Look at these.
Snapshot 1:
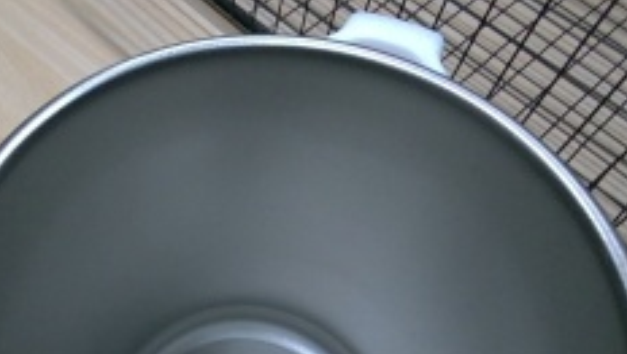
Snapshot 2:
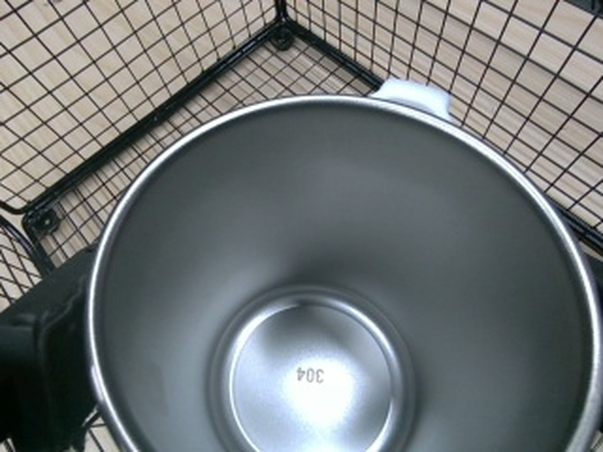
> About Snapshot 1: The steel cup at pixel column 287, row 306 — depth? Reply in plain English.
The depth is 4.0 inches.
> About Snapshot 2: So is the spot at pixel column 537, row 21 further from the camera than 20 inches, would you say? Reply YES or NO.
NO
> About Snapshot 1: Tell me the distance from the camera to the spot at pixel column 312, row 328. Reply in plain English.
About 4.0 inches from the camera.
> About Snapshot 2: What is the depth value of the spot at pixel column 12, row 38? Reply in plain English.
It's 11.2 inches away.
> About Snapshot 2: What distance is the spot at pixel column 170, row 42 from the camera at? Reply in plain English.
10.6 inches from the camera.
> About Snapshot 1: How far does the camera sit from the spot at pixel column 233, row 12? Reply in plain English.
Its depth is about 10.6 inches.
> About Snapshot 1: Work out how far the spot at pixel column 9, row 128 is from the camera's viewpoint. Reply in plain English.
Somewhere near 8.8 inches.
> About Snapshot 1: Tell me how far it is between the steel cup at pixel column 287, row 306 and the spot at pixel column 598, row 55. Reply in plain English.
approx 9.7 inches
